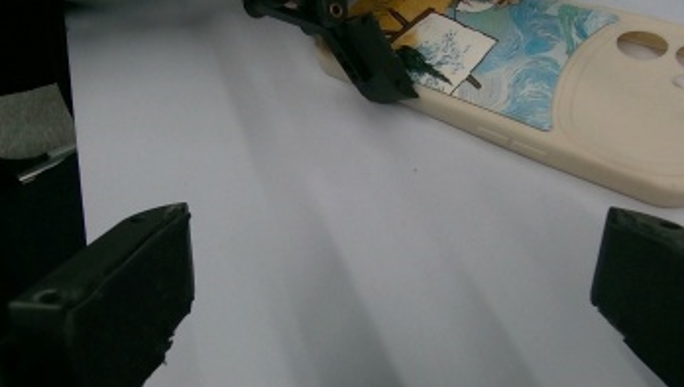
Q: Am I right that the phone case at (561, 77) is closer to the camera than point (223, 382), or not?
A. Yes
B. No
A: B
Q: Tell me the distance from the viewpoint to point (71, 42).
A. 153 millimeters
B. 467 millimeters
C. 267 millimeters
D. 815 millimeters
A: C
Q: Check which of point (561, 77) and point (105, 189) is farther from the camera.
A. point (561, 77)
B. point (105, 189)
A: B
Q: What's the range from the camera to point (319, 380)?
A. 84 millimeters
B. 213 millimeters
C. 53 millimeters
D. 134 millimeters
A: D
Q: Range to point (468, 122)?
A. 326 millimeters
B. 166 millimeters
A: B
